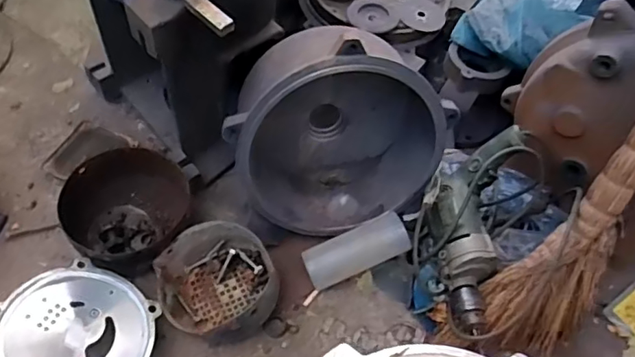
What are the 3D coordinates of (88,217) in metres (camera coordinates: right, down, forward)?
(-0.384, 0.065, 0.915)

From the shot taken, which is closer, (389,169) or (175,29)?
(175,29)

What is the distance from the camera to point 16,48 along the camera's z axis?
45.19 inches

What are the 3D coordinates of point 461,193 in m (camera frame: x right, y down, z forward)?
(0.223, 0.023, 0.840)

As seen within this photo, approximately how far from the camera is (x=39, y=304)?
2.420ft

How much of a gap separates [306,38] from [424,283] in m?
0.412

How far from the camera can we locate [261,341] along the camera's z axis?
0.815 m

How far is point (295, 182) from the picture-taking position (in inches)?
37.71

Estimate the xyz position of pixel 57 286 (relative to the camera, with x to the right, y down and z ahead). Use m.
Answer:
(-0.365, 0.152, 0.766)

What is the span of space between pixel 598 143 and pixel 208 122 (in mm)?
599

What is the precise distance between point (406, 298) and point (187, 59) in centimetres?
49.9

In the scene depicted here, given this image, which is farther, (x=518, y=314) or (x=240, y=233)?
(x=240, y=233)

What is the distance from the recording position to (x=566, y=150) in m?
0.826

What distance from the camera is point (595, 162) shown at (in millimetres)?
790

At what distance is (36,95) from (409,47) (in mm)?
735

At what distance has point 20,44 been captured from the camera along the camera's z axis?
3.791ft

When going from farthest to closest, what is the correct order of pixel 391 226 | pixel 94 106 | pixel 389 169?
pixel 94 106 → pixel 389 169 → pixel 391 226

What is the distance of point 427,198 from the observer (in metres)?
0.825

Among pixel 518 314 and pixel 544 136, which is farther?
pixel 544 136

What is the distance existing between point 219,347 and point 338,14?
62.6 cm

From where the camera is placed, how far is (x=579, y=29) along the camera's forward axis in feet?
2.603

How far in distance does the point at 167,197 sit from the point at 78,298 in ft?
0.780

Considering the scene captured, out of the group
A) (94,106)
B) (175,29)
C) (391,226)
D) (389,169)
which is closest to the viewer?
(175,29)
